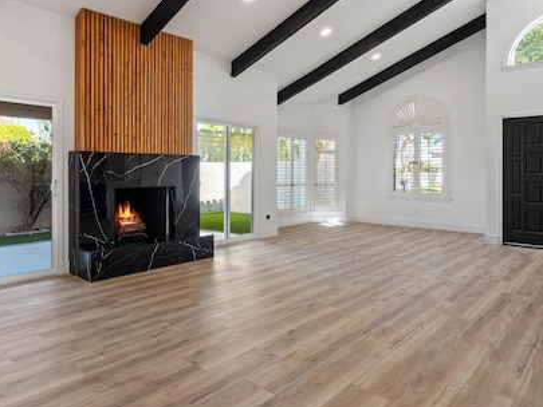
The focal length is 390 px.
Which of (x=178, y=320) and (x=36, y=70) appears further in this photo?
(x=36, y=70)

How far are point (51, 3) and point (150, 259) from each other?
11.0 ft

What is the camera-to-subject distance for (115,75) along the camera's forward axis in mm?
4832

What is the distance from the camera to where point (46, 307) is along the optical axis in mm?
3500

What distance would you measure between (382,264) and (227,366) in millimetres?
3431

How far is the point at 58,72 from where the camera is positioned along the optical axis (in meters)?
4.45

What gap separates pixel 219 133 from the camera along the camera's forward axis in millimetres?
6600

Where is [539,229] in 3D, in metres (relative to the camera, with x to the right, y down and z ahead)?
(4.34, 0.39, 6.89)

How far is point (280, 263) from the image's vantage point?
17.9 feet

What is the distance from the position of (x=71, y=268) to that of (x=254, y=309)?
258 centimetres

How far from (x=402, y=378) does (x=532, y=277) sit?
340 cm

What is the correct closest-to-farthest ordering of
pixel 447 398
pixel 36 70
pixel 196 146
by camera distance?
pixel 447 398 < pixel 36 70 < pixel 196 146

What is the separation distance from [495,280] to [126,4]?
558 cm

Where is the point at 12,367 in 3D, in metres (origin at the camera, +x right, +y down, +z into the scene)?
(-1.68, 1.06, 2.42)

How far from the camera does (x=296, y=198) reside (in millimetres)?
9378

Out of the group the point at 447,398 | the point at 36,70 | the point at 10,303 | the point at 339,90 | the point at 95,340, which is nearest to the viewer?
the point at 447,398

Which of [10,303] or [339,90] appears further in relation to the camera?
[339,90]

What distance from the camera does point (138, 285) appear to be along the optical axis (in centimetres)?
426

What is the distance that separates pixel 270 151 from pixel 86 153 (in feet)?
12.3

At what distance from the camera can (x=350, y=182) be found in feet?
33.0

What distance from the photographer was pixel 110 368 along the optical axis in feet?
8.05

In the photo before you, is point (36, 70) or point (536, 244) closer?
point (36, 70)

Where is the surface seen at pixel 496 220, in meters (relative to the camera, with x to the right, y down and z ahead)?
(3.87, 0.26, 7.23)
